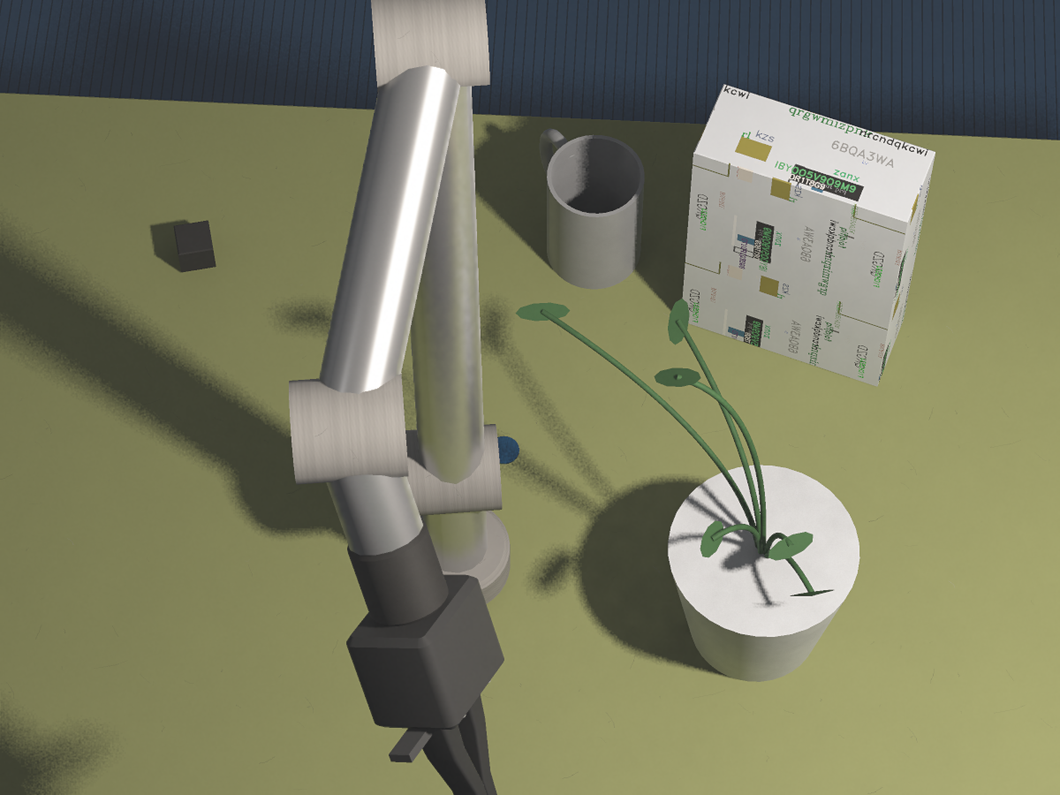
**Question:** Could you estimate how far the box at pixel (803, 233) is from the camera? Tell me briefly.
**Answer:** Roughly 2.28 m.

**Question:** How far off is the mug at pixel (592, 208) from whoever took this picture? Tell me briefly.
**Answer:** 2.49 m from the camera.

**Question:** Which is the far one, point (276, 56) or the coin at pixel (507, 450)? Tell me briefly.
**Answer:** Looks like point (276, 56).

